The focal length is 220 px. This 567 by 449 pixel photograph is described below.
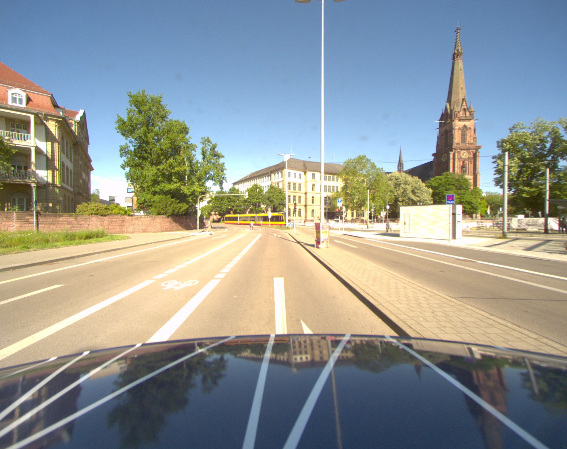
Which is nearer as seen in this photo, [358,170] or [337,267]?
[337,267]

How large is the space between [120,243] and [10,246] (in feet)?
17.3

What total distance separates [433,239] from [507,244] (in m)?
4.17

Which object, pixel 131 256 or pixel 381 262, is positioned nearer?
pixel 381 262

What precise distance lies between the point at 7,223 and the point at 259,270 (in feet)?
82.0

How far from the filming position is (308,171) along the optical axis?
79986 mm

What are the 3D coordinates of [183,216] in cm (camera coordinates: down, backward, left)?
(-122, -3386, 1565)

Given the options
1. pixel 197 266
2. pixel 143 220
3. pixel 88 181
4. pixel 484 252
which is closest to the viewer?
pixel 197 266

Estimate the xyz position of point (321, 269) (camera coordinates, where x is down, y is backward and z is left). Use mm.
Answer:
(1476, -7454, -1232)

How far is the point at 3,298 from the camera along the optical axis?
195 inches

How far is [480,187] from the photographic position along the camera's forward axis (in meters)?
83.3

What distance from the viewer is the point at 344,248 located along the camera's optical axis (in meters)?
13.1

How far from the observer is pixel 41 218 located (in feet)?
63.3

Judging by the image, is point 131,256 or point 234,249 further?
point 234,249

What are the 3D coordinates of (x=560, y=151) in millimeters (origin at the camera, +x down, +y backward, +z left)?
(-12049, -38729, -45276)

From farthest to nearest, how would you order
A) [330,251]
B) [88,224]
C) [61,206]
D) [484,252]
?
[61,206] → [88,224] → [484,252] → [330,251]

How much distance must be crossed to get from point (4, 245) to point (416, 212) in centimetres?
2741

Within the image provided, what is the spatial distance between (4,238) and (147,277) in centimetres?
1188

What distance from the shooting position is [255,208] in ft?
259

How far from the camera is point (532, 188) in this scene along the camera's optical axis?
40255 mm

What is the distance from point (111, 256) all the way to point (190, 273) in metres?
7.05

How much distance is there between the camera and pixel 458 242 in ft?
56.7

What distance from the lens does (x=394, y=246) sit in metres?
14.7
